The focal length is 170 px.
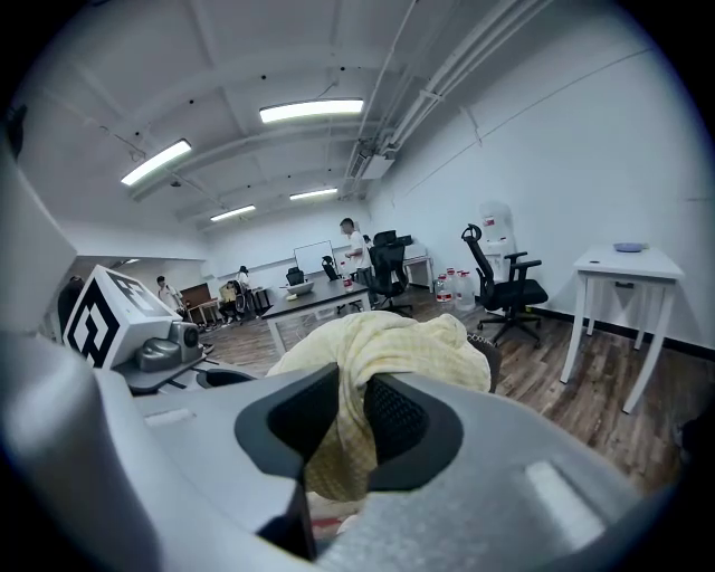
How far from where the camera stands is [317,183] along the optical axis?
4.210 meters

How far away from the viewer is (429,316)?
2.113 m

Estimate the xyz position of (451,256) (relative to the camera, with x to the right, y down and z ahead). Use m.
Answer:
(1.556, -0.431, 2.474)

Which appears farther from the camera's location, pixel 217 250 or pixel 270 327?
pixel 217 250

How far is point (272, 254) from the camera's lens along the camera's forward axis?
4.723 meters

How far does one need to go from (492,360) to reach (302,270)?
15.834ft

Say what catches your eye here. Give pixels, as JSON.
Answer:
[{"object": "garment", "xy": [379, 359]}]

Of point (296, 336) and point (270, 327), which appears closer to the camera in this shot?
point (270, 327)

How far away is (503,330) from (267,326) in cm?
377.4

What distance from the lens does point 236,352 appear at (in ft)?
7.275

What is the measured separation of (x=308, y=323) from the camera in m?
2.962

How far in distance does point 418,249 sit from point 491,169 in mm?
1824

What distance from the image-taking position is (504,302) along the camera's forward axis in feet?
3.606

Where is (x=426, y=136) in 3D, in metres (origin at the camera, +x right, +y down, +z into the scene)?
(1.190, -2.442, 2.168)

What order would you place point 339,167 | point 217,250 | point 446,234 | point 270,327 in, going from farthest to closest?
1. point 217,250
2. point 339,167
3. point 446,234
4. point 270,327

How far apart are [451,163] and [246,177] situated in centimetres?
401.9

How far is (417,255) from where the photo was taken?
3.078 meters

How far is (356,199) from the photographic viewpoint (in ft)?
16.650
